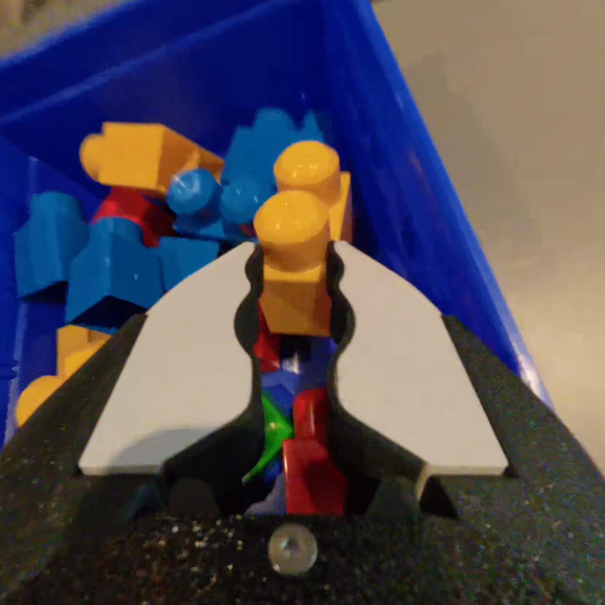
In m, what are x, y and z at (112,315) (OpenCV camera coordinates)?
(-0.095, 0.006, 0.196)

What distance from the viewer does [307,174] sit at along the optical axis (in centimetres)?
15.3

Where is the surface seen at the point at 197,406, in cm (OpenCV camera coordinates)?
(-1.9, 1.9, 7.3)

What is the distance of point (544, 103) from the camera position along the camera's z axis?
0.222 meters

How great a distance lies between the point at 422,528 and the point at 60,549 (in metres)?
0.049

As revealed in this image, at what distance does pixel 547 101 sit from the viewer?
0.222m

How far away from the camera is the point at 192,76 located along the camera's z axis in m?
0.212

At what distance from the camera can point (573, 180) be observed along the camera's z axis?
0.205 meters

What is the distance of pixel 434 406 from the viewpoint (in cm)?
7.5

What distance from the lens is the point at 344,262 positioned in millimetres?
115

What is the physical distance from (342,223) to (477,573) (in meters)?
0.133

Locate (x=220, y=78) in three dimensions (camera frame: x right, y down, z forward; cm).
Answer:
(-4.6, -12.8, 21.6)

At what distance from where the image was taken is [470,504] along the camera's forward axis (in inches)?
2.40

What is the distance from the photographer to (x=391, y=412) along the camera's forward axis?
0.074 m
